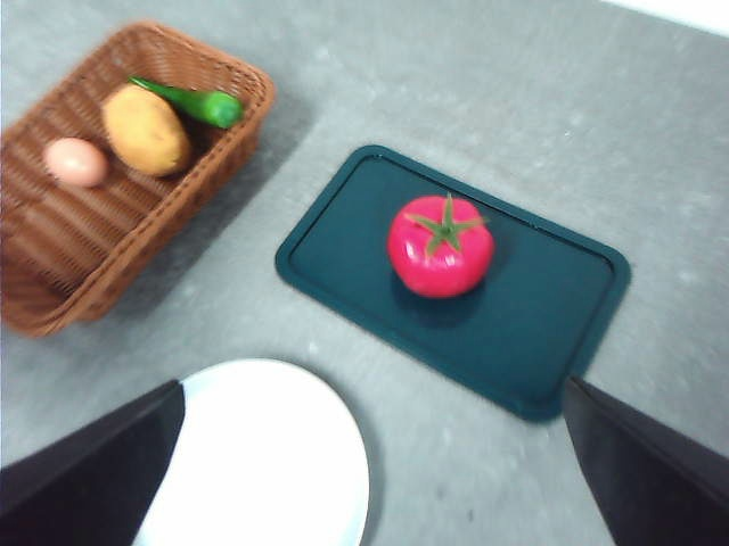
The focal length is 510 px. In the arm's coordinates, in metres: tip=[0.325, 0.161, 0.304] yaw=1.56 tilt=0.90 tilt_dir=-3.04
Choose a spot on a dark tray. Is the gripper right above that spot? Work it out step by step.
Dark tray: at (558, 308)
Spot straight below the gripper: (425, 508)
Gap right in the image ≈ 0.112 m
Gap up in the image ≈ 0.142 m
Image right, in the arm's axes = (cos(yaw), sin(yaw)) = (cos(1.56), sin(1.56)) = (0.011, 1.000)
Image up, in the arm's axes = (-sin(yaw), cos(yaw)) = (-1.000, 0.011)
Move = gap right × image right + gap up × image up = 0.112 × (0.011, 1.000) + 0.142 × (-1.000, 0.011) = (-0.141, 0.114) m
Goal = tip + move = (0.325, 0.161) + (-0.141, 0.114) = (0.184, 0.275) m
Distance to move = √((-0.141)² + 0.114²) = 0.181 m
Lined up (within 0.02 m)? 0.181 ≥ 0.02, so no
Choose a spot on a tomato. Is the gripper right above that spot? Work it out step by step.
Tomato: at (441, 246)
Spot straight below the gripper: (425, 508)
Gap right in the image ≈ 0.022 m
Gap up in the image ≈ 0.164 m
Image right, in the arm's axes = (cos(yaw), sin(yaw)) = (cos(1.56), sin(1.56)) = (0.011, 1.000)
Image up, in the arm's axes = (-sin(yaw), cos(yaw)) = (-1.000, 0.011)
Move = gap right × image right + gap up × image up = 0.022 × (0.011, 1.000) + 0.164 × (-1.000, 0.011) = (-0.164, 0.024) m
Goal = tip + move = (0.325, 0.161) + (-0.164, 0.024) = (0.161, 0.185) m
Distance to move = √((-0.164)² + 0.024²) = 0.166 m
Lined up (within 0.02 m)? 0.166 ≥ 0.02, so no
